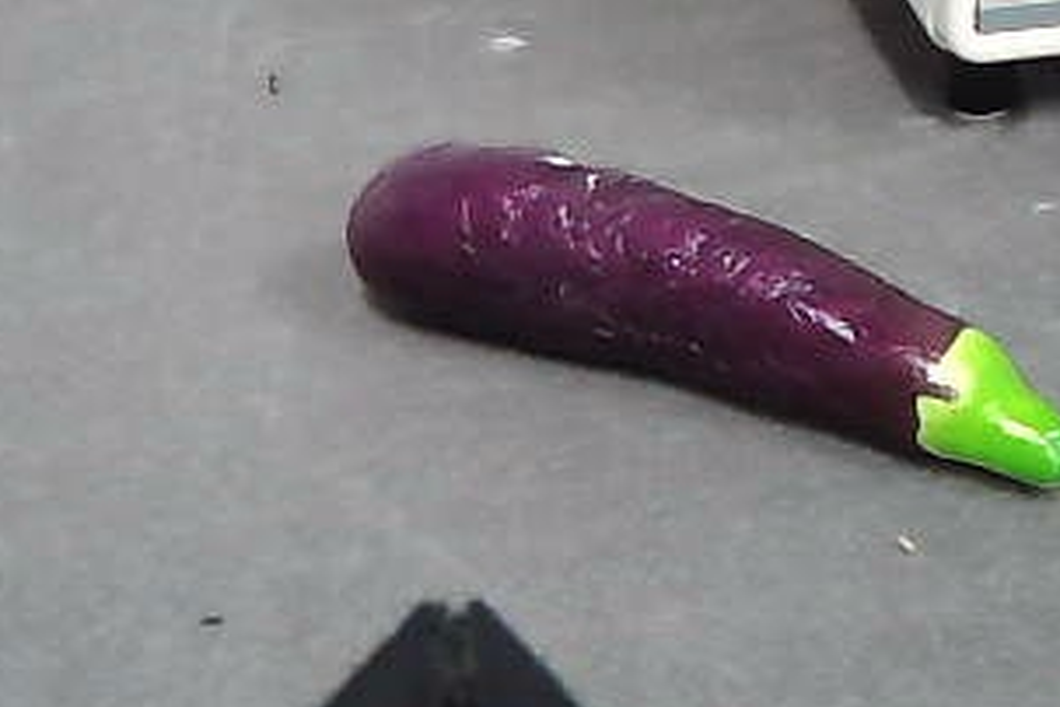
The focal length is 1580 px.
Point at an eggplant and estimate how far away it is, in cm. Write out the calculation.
Pixel: (701, 306)
Edges: (356, 204), (1035, 386)
Size in the image = sqrt((1035 - 356)^2 + (386 - 204)^2) = 703 px
True size: about 15.7 cm
Depth = focal length * true size / size in the image = 1580 * 15.7 / 703 = 35.3 cm
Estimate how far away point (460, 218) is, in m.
0.358
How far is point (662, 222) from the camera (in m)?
0.339
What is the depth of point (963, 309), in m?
0.365
